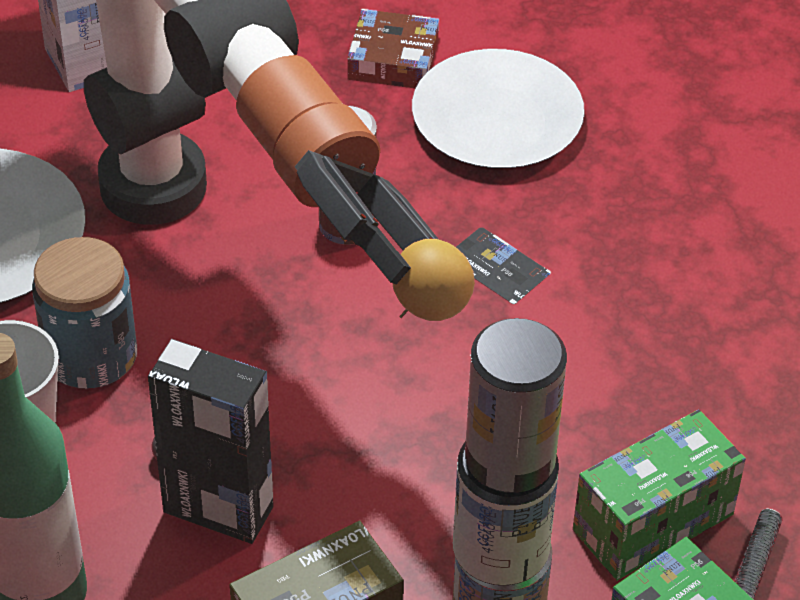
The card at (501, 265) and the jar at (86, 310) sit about 1.3 ft from each other.
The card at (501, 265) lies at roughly 6.6 ft from the camera.
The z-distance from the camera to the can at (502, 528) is 5.2 ft.
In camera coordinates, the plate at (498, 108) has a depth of 7.0 ft.
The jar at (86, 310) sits 6.0 ft from the camera.
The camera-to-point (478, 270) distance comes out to 6.6 ft.
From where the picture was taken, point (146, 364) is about 6.3 ft away.
